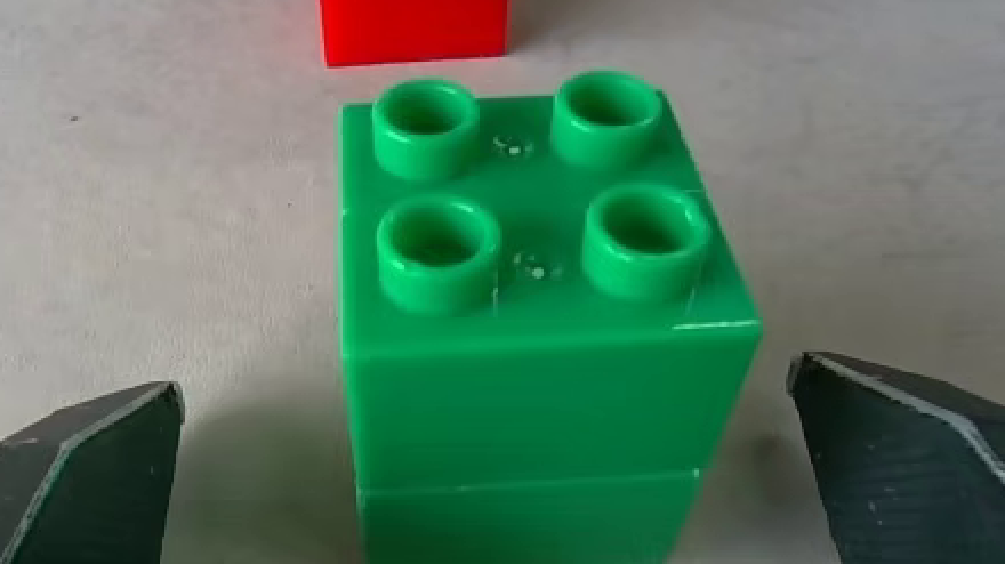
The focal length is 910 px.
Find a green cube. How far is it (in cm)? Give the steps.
Pixel: (551, 325)
Opposite edges: (344, 334), (754, 309)
Size in the image = sqrt((754 - 344)**2 + (334 - 309)**2) = 411 px
True size ~ 3.3 cm
Depth = focal length * true size / size in the image = 910 * 3.3 / 411 = 7.3 cm
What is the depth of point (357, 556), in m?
0.10
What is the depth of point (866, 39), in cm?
15.1
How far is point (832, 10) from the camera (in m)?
0.16
